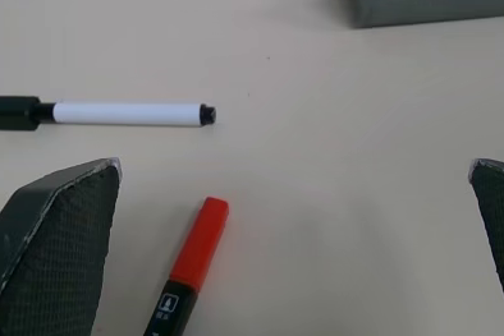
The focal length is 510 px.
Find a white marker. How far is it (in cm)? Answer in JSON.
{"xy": [90, 114], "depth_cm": 22.0}
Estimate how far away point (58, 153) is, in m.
0.213
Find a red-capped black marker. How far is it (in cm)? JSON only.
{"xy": [165, 320], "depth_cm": 15.5}
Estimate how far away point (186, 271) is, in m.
0.164
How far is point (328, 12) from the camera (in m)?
0.262
